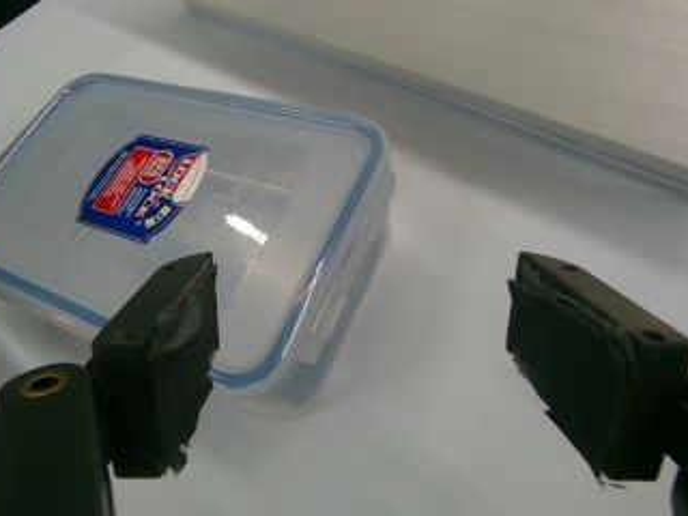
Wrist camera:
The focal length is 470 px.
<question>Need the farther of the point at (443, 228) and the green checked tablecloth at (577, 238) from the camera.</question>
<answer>I don't see any green checked tablecloth in this image.</answer>
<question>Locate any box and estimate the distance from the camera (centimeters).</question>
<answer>(168, 216), 19 cm</answer>
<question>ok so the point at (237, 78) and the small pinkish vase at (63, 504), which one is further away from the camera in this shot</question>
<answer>I can't see the small pinkish vase here.</answer>
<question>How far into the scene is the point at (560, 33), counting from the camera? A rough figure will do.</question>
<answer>27 cm</answer>
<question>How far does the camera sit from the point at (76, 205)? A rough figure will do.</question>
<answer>20 cm</answer>
